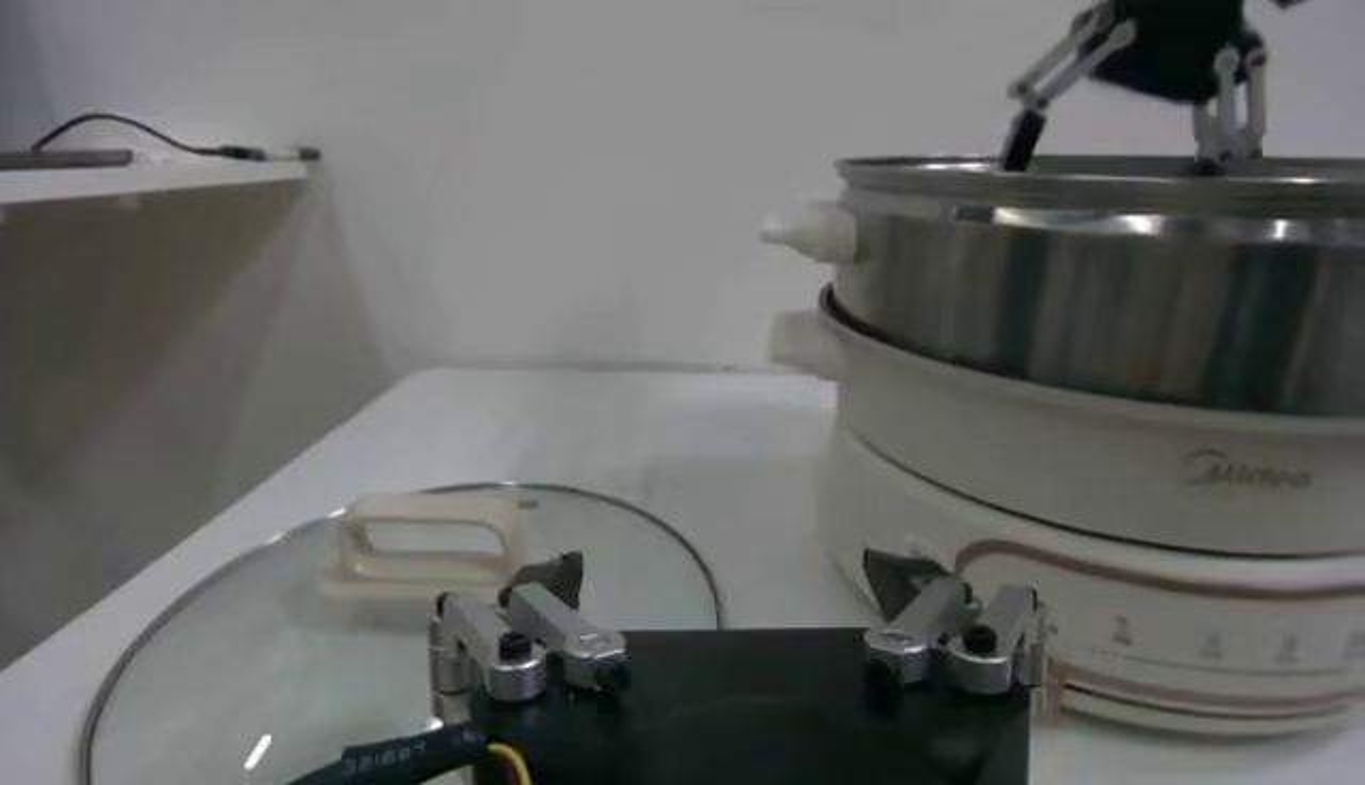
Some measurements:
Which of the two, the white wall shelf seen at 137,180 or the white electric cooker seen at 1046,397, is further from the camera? The white wall shelf
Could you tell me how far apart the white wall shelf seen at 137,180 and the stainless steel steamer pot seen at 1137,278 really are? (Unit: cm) ~63.9 centimetres
